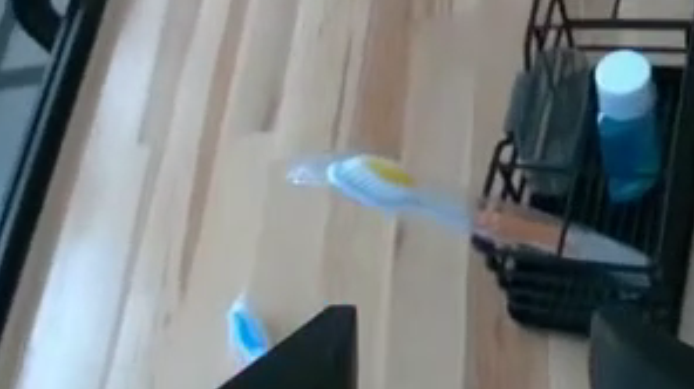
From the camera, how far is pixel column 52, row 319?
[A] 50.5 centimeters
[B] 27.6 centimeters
[A] 50.5 centimeters
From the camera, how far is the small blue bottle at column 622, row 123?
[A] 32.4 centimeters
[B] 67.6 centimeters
[A] 32.4 centimeters
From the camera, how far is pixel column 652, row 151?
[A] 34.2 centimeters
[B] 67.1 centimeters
[A] 34.2 centimeters
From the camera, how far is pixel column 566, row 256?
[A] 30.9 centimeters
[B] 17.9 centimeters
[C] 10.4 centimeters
[A] 30.9 centimeters
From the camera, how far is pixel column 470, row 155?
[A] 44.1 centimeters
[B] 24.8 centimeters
[A] 44.1 centimeters
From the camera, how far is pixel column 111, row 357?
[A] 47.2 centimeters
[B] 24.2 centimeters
[A] 47.2 centimeters
